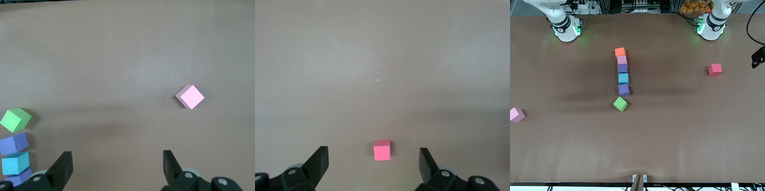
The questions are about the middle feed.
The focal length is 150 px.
Query: Please check if the red block at 382,150's width goes beyond 10 cm.
1. Yes 2. No
Result: 2. No
